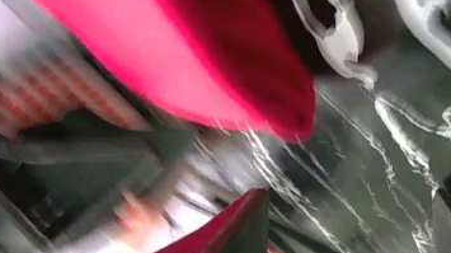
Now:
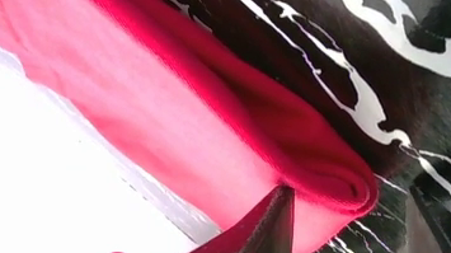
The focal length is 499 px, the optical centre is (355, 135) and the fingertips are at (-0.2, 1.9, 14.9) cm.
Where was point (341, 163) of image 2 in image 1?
[291, 81]
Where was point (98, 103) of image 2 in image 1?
out of view
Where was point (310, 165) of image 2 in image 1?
[264, 90]
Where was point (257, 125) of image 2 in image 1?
[207, 25]
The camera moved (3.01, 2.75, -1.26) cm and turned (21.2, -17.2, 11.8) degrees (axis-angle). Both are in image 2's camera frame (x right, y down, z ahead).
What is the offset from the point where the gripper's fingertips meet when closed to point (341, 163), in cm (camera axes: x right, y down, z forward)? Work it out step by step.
Match in image 1: (291, 81)
Lens distortion: small
Without the rotation = (291, 81) rotated by (-21.2, 17.2, -11.8) degrees = (453, 268)
Shift in x = 453 - 341 = 112 px
Pixels from centre = 453 - 355 = 98 px
Depth = (focal length * move right - pixels from centre * move ahead) / shift = (499 * 3.01 - 98 * (-1.26)) / 112 = (1501.99 - (-123.48)) / 112 = 1625.47 / 112 = 14.5 cm
Right of the camera = (x - centre x) * depth / focal length = (341 - 355) * 14.5 / 499 = -0.4 cm
Down from the camera = (y - centre y) * depth / focal length = (163 - 135) * 14.5 / 499 = 0.8 cm
Offset = (right, down, depth) - fingertips = (-0.4, 0.8, 14.5) - (-0.2, 1.9, 14.9) = (-0.2, -1.1, -0.4) cm
Would the fingertips close on that exact spot? maybe
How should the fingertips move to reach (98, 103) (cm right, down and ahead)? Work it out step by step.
Match in image 1: out of view, so can't triangulate
Depth ≈ 25.6 cm
Right of the camera = (x - centre x) * depth / focal length = (98 - 355) * 25.6 / 499 = -13.2 cm
Down from the camera = (y - centre y) * depth / focal length = (103 - 135) * 25.6 / 499 = -1.6 cm
Offset = (right, down, depth) - fingertips = (-13.2, -1.6, 25.6) - (-0.2, 1.9, 14.9) = (-13.0, -3.5, 10.7) cm
Would the fingertips close on that exact spot? no
